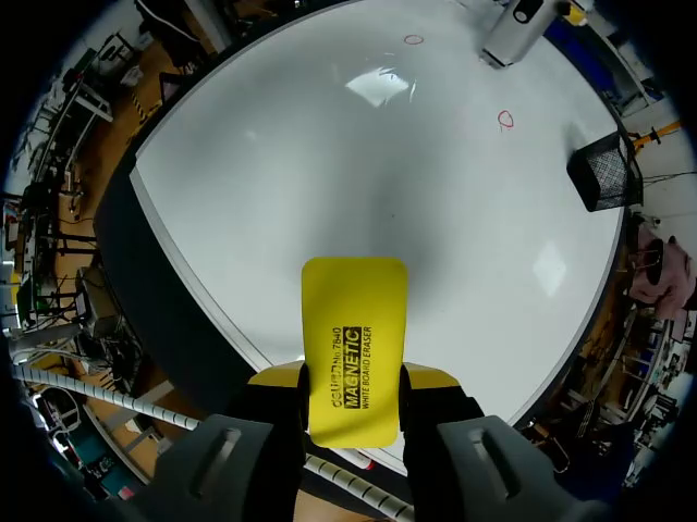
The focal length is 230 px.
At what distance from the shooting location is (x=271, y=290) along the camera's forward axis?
0.177 meters

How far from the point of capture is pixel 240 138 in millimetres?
176

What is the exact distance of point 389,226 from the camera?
177 mm

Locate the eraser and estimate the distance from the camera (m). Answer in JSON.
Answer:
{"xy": [351, 326], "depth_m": 0.093}

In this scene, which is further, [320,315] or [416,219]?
[416,219]

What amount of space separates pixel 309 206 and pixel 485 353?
205mm

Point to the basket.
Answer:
(603, 168)

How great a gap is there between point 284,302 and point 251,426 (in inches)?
5.08

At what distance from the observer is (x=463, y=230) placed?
7.00 inches

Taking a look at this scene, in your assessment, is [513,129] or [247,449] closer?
[247,449]

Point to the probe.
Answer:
(511,39)

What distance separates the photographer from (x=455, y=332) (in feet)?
0.585

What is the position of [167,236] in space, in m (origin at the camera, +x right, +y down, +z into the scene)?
(-0.191, -0.030, 0.176)

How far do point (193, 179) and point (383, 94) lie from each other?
0.676 ft

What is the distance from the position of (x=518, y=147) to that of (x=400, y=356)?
0.247m

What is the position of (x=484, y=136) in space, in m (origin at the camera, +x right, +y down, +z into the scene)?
(0.131, -0.131, 0.177)

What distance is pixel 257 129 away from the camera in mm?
176

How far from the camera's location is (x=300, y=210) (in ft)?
0.581

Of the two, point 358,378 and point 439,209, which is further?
point 439,209

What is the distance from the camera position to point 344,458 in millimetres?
176

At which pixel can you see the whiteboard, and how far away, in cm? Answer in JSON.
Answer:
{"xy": [328, 163], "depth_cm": 17.7}
